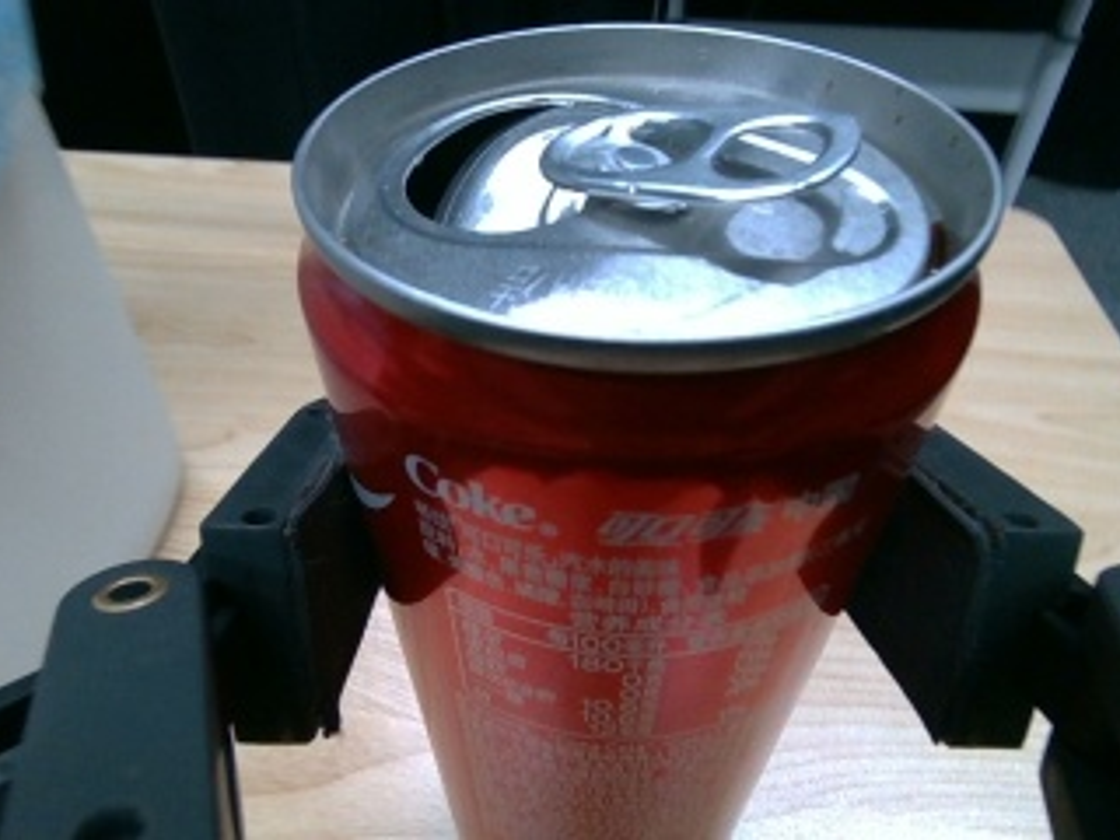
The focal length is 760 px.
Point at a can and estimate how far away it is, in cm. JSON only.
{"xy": [642, 351], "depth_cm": 5.5}
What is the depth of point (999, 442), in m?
0.27
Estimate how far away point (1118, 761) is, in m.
0.06
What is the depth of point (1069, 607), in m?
0.07
